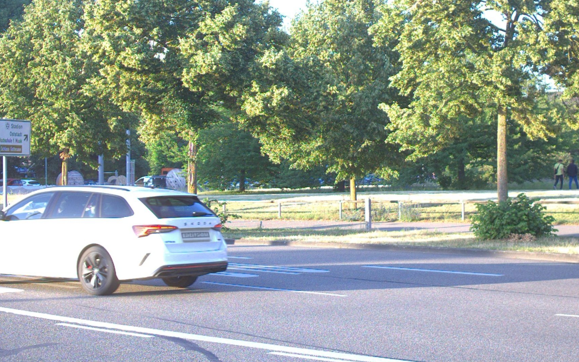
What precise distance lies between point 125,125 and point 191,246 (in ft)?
101

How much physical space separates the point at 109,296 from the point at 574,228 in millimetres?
19086

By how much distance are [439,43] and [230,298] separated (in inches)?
516

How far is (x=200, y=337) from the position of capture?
11345 mm

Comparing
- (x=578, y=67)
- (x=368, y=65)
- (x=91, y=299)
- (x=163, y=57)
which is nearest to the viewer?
(x=91, y=299)

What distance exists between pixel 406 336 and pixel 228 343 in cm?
186

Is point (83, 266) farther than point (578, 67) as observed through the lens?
No

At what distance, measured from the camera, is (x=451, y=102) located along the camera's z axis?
26.4 m

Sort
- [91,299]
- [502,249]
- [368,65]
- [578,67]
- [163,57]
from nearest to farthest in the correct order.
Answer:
[91,299]
[502,249]
[578,67]
[163,57]
[368,65]

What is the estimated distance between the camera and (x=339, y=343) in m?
10.9

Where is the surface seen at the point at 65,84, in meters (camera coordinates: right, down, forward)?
(-8.39, -3.58, 43.28)

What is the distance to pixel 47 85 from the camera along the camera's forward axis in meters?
47.6

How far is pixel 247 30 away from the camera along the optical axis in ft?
105

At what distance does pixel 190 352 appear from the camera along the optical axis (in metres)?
10.3

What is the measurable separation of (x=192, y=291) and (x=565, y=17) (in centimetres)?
1274

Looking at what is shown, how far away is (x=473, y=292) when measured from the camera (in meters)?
16.3

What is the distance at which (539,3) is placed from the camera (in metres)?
25.4

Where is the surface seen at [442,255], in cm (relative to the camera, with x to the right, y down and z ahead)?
(320, 156, 2434)

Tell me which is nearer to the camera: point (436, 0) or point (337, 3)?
point (436, 0)

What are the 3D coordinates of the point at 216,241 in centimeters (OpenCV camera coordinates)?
(-94, 76, 1477)

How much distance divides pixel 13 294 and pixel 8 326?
3.56 m

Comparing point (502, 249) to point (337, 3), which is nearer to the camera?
point (502, 249)

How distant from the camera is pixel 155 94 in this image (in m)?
34.0
